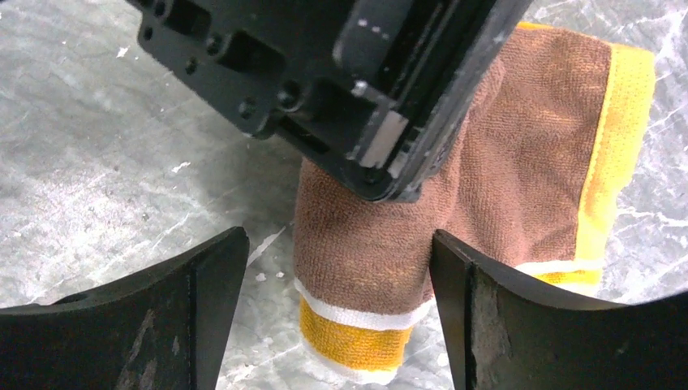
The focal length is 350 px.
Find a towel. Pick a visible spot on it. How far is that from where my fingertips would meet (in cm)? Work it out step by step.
Where the fingertips would meet: pixel (336, 237), depth ≈ 14.9 cm
Towel: pixel (522, 191), depth ≈ 16.1 cm
Forward = object depth − fingertip depth = 16.1 − 14.9 = 1.2 cm
Right of the fingertips ≈ 8.5 cm
Down from the fingertips ≈ -2.0 cm
Straight-line distance = √(forward² + right² + down²) = √(1.2² + 8.5² + (-2.0)²) = 8.8 cm
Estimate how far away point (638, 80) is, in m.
0.142
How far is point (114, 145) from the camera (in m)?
0.136
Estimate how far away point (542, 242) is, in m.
0.169
